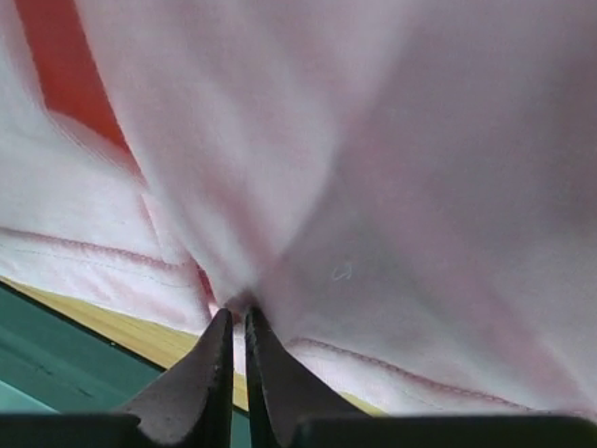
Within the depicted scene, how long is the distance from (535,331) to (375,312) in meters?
0.033

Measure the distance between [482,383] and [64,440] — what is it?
0.113 metres

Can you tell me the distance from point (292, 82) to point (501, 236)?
4.7cm

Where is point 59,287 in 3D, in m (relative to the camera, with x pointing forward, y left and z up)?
(0.165, 0.079, -0.021)

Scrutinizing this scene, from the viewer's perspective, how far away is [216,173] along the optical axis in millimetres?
112

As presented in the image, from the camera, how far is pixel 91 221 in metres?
0.139

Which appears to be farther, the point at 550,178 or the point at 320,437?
the point at 550,178

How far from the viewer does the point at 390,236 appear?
10.7cm

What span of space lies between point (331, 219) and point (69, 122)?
0.203 ft

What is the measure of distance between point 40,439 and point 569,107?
0.268 ft

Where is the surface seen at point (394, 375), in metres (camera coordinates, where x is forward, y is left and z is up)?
(0.137, -0.025, -0.039)

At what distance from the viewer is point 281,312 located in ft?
0.447

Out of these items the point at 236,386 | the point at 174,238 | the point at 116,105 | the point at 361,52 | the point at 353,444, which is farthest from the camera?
the point at 236,386

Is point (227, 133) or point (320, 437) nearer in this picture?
point (320, 437)

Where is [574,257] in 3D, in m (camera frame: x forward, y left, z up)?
(0.097, -0.048, -0.006)

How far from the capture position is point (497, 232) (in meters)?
0.100

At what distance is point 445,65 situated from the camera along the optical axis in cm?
8.3

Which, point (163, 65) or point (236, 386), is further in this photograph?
point (236, 386)

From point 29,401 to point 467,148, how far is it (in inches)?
11.80

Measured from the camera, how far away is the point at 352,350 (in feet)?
0.451

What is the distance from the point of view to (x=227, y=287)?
0.442 ft

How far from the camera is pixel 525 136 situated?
0.087 meters

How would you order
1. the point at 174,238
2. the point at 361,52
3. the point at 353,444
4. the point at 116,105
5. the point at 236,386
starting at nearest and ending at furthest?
the point at 353,444 → the point at 361,52 → the point at 116,105 → the point at 174,238 → the point at 236,386
